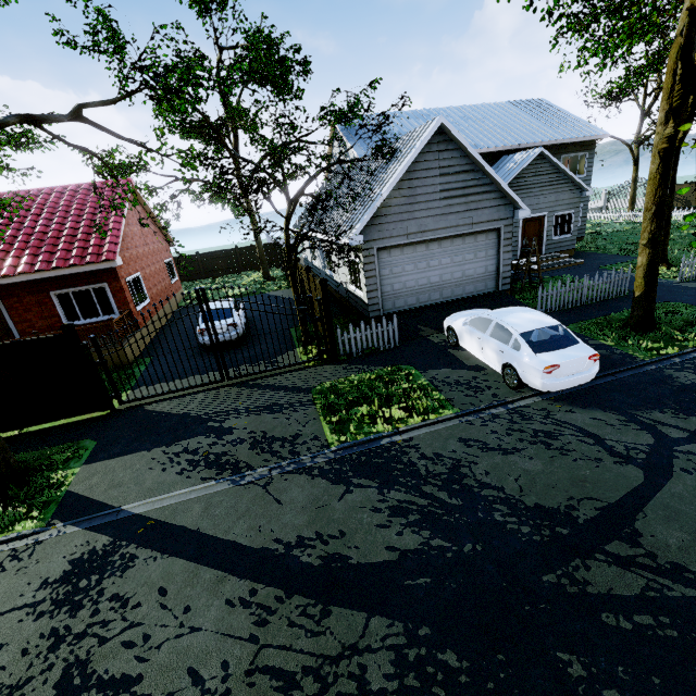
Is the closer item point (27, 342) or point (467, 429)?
point (467, 429)

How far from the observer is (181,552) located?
5438mm

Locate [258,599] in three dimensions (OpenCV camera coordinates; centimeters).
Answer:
(-119, 333, 461)

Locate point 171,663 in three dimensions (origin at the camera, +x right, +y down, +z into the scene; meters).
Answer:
(-2.06, 3.68, 4.05)

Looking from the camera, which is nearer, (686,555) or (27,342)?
(686,555)

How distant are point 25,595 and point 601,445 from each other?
967cm

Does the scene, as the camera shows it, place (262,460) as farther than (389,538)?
Yes

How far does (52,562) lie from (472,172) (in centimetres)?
1477

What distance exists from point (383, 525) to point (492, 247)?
1157 centimetres

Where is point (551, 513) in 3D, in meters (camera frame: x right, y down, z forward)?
(3.06, 2.49, 5.21)

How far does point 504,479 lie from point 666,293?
40.4 ft

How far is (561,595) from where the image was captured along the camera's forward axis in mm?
4180

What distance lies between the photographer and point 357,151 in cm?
1883

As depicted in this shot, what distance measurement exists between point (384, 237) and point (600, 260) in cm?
1371

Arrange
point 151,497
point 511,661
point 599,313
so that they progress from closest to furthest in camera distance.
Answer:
point 511,661
point 151,497
point 599,313

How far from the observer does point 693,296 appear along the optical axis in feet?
40.4

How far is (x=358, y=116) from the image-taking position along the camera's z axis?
18.7 meters

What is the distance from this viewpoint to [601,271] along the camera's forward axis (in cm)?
1648

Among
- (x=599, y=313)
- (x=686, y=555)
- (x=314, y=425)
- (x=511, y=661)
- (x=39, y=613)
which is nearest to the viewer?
(x=511, y=661)

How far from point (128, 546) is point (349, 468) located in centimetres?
387

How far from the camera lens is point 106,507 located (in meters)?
6.60

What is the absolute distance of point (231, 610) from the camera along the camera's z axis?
4.52 m

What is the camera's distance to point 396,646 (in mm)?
3920
